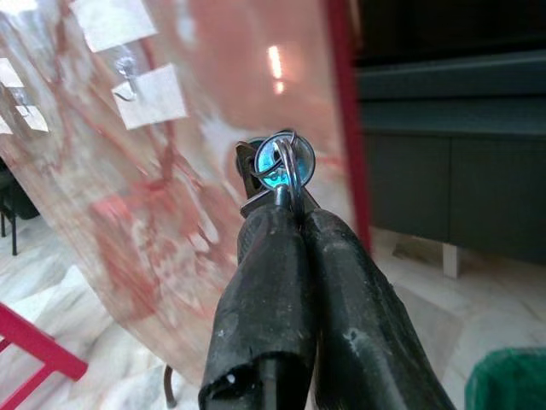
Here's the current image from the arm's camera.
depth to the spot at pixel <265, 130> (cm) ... 19
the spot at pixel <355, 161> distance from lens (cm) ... 18
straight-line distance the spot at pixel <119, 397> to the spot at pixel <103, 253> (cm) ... 67
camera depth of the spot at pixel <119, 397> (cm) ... 102
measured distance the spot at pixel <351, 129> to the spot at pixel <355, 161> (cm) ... 2
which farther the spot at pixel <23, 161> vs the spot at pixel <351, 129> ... spot at pixel <23, 161>
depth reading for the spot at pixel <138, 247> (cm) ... 45
